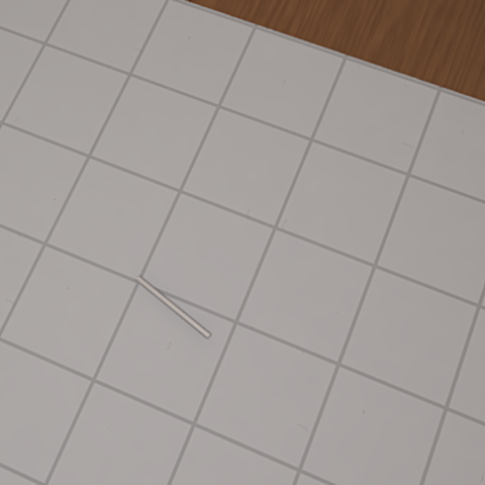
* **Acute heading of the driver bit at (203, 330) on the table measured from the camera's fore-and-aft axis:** 56°
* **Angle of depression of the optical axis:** 73°
